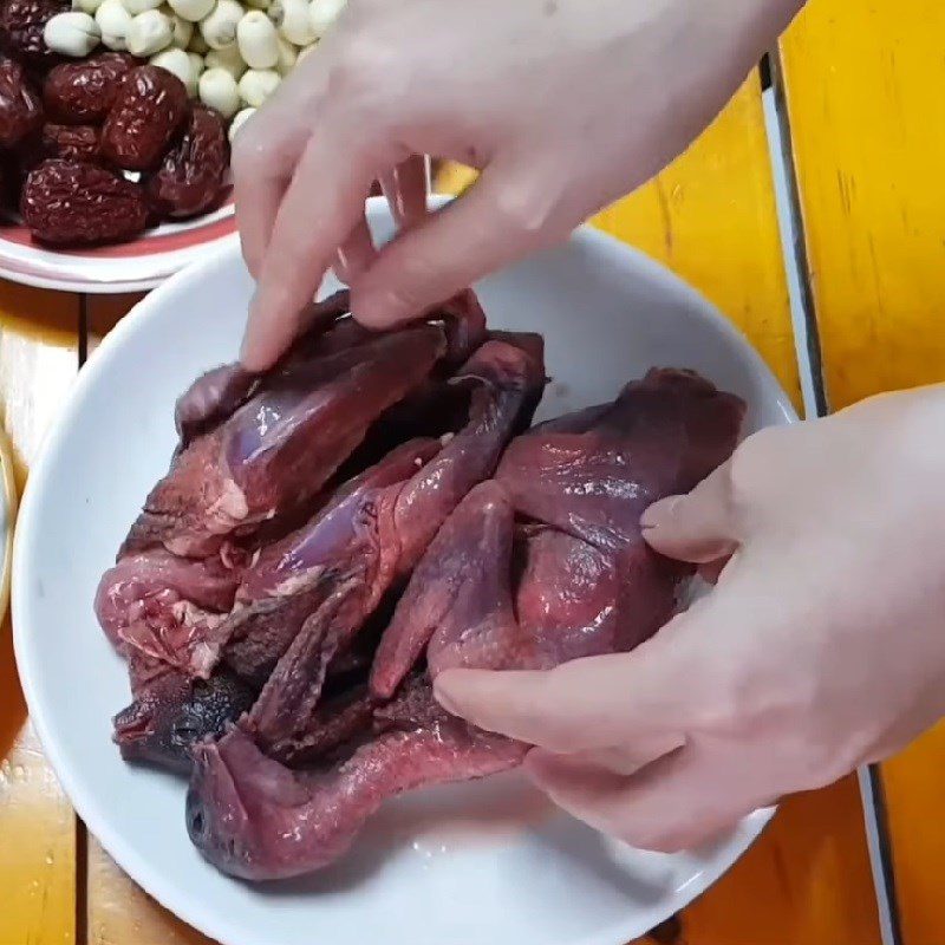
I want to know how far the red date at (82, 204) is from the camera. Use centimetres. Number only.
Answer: 56.6
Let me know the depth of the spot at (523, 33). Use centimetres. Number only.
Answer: 41.0
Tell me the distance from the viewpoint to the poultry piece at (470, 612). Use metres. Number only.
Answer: 0.478
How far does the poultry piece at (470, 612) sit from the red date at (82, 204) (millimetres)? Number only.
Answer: 197
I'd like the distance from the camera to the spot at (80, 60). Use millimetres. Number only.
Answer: 605
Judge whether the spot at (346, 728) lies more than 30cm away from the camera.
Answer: Yes.
